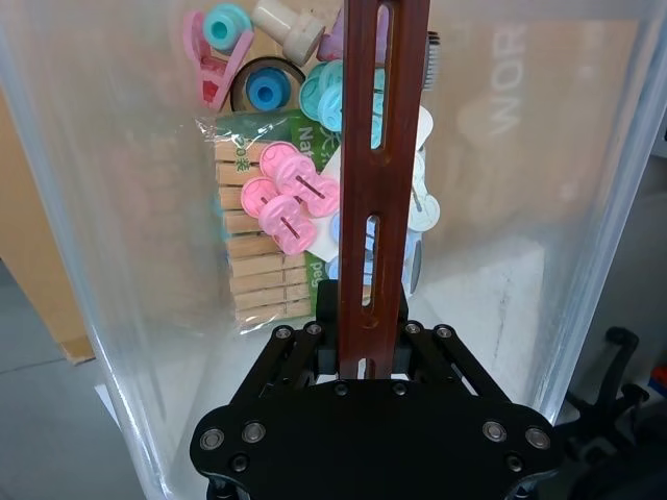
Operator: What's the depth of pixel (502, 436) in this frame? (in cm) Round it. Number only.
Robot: 11
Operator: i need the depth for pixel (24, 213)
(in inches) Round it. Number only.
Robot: 13
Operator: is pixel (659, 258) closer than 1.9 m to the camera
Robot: Yes
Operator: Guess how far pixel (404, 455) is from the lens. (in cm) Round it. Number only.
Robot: 10
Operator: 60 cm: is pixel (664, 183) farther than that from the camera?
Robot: Yes
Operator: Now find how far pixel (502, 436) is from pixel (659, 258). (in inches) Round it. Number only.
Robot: 62
